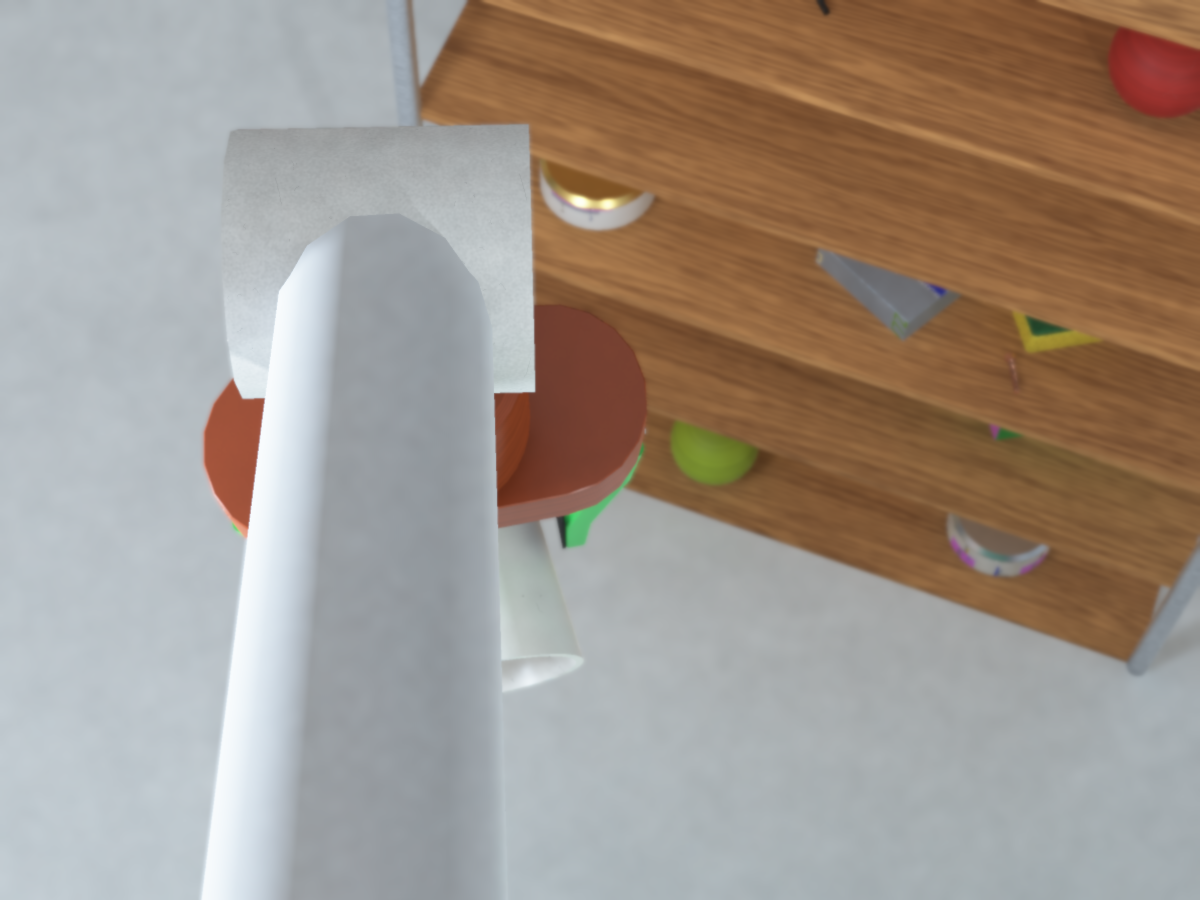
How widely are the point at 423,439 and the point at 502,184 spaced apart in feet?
0.290

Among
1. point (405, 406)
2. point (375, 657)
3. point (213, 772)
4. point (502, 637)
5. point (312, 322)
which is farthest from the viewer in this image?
point (213, 772)

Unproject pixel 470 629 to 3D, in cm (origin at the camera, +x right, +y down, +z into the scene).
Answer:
(-2.2, 3.0, 36.3)

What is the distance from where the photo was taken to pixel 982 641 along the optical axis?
1.708 m

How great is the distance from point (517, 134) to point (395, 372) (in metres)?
0.088

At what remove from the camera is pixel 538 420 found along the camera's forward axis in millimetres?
621

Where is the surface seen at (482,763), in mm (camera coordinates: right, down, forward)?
(-19, 50, 340)

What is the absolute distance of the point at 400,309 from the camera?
43.0cm

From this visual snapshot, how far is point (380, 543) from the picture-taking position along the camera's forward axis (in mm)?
367

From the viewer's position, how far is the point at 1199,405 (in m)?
1.484

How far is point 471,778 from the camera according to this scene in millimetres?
334

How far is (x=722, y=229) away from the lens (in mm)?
1548

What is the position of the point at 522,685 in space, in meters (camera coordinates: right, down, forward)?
(-0.029, 0.087, 0.793)

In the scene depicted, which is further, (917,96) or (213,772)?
(213,772)

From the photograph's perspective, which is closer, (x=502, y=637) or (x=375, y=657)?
(x=375, y=657)

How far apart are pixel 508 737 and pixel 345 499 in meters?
1.302

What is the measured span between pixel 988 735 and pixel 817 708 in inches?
5.29

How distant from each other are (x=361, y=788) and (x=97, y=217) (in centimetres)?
164.3

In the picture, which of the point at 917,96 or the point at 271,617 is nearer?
the point at 271,617

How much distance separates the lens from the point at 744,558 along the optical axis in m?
1.740

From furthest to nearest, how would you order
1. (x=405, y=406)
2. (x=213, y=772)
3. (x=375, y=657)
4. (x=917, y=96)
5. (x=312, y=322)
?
1. (x=213, y=772)
2. (x=917, y=96)
3. (x=312, y=322)
4. (x=405, y=406)
5. (x=375, y=657)

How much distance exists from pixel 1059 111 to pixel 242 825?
1.022 meters

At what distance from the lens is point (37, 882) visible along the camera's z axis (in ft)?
5.248
